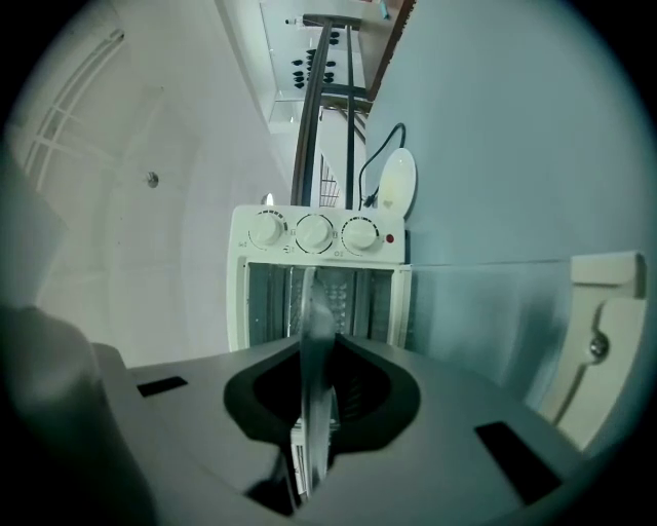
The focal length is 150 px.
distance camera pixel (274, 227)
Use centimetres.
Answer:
~18.1cm
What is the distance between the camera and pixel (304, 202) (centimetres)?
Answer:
~57.9cm
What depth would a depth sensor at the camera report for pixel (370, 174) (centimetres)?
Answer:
~42.3cm
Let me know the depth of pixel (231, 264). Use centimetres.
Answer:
~18.7cm
